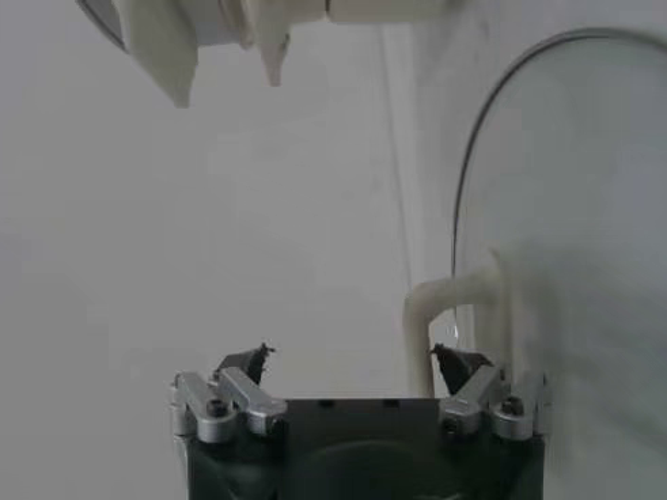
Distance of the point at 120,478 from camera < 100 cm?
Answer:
Yes
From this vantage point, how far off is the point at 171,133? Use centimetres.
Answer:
55.3 cm
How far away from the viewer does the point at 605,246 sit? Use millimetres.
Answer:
174 mm
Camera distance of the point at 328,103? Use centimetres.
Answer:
57.2 cm
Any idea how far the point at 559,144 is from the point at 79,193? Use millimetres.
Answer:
544 mm
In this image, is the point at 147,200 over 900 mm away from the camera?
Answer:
No
